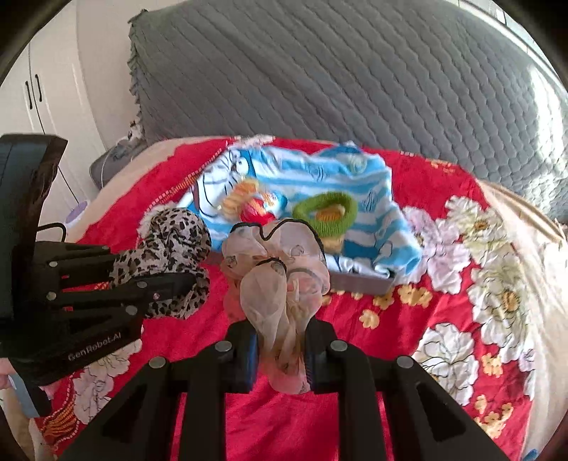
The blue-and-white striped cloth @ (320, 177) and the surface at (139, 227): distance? ~0.34 m
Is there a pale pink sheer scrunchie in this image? yes
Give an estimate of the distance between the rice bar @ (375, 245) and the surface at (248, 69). I can't see the rice bar here.
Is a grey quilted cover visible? yes
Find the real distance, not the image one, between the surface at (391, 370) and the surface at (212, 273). Looks like 0.24 m.
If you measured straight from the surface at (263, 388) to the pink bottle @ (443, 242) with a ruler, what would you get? I can't spot any pink bottle.
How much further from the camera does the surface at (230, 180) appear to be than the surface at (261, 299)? Close to 0.28 m.
